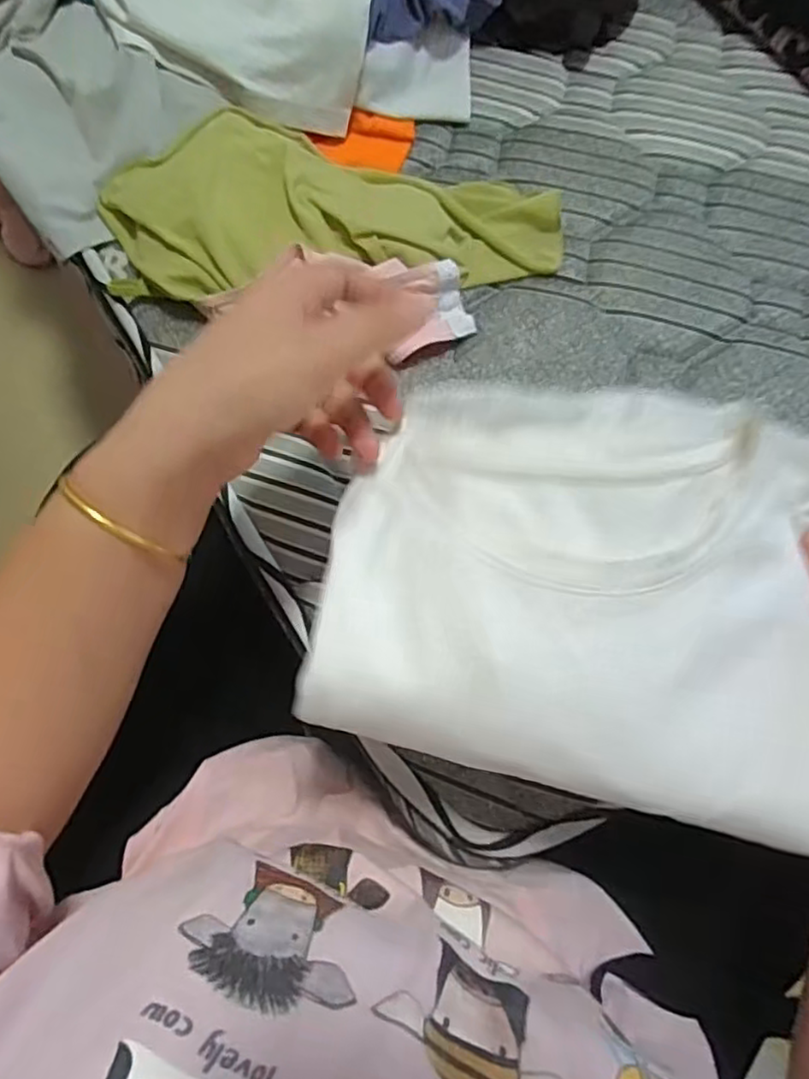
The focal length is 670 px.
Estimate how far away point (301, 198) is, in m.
0.485
